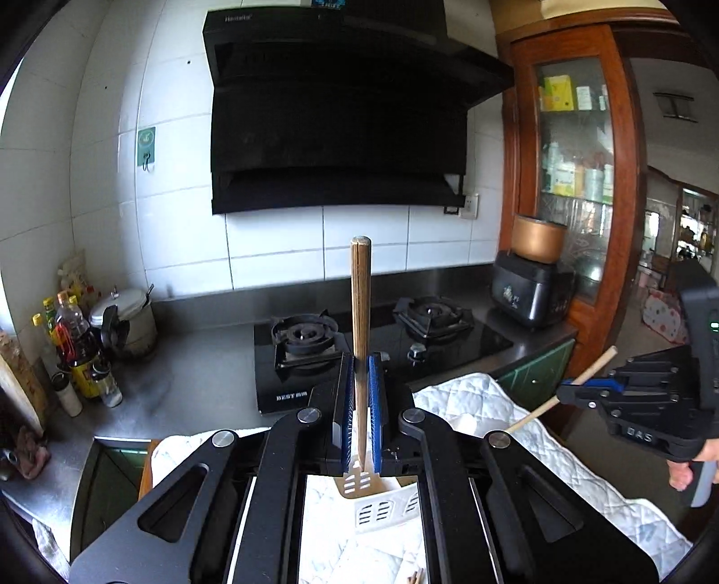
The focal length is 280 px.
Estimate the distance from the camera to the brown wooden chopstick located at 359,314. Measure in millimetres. 110 mm
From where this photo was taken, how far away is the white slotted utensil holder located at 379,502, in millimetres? 233 mm
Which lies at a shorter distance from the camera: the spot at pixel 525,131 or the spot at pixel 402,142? The spot at pixel 402,142
